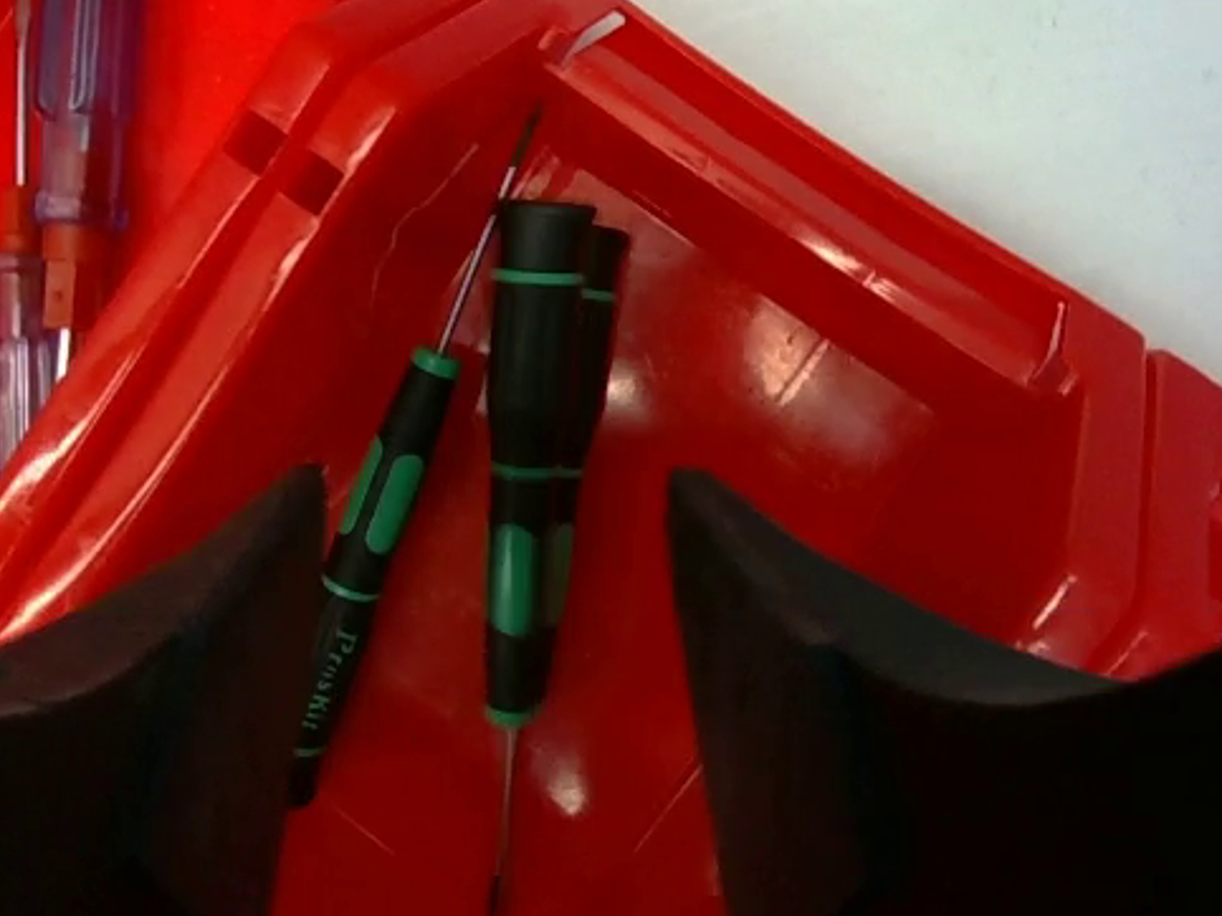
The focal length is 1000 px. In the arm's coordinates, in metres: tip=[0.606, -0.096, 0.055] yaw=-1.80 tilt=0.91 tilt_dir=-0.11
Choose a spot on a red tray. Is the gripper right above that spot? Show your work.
Red tray: pixel (871, 304)
Going straight down, the gripper lands at: (523, 473)
Offset right in the picture: about 0.060 m
Offset up in the picture: about 0.028 m
Picture right, in the arm's axes = (cos(yaw), sin(yaw)) = (cos(-1.80), sin(-1.80)) = (-0.227, -0.974)
Picture up, in the arm's axes = (-sin(yaw), cos(yaw)) = (0.974, -0.227)
Move = offset right * picture right + offset up * picture up = 0.060 * (-0.227, -0.974) + 0.028 * (0.974, -0.227) = (0.014, -0.065) m
Target = tip + move = (0.606, -0.096) + (0.014, -0.065) = (0.620, -0.161) m
Length of the move = sqrt(0.014^2 + (-0.065)^2) = 0.066 m
Lined up (within 0.02 m)? 0.066 >= 0.02, so no
